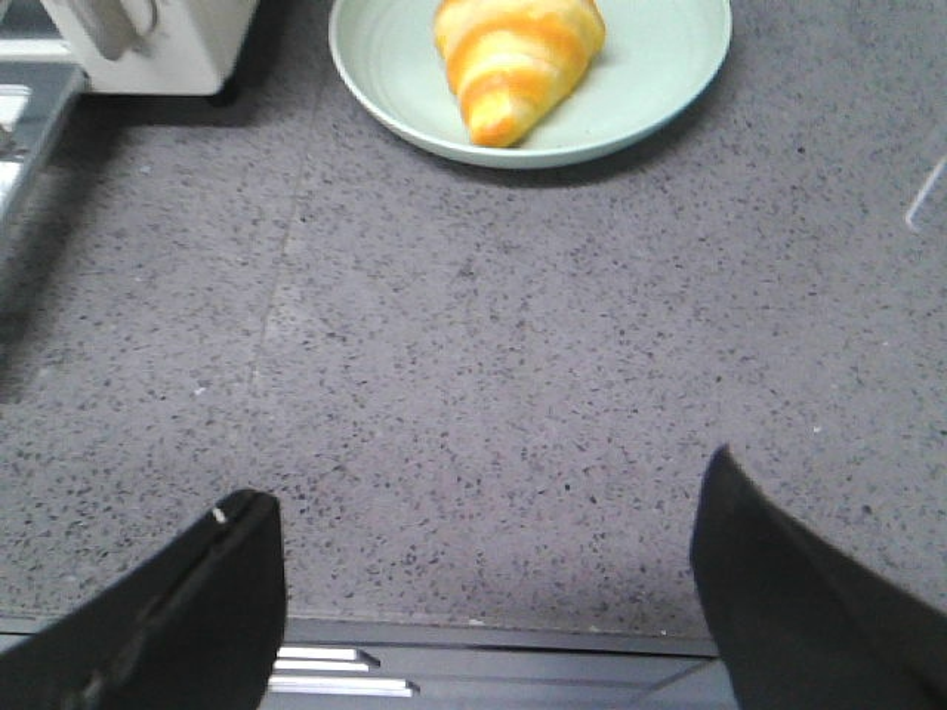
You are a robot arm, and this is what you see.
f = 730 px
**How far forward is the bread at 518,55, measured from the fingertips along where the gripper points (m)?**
0.256m

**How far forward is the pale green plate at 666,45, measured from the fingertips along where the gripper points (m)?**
0.305m

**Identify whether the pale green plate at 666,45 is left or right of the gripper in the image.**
right

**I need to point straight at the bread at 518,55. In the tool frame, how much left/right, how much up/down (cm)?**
right by 1.7cm, then up by 7.4cm

